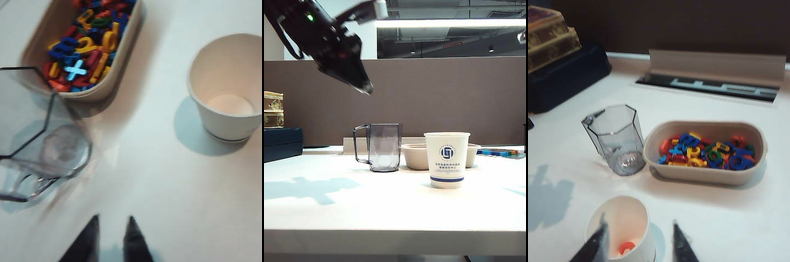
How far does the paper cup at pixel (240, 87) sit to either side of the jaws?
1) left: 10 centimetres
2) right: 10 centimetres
2
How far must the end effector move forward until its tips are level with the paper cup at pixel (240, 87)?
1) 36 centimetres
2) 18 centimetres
2
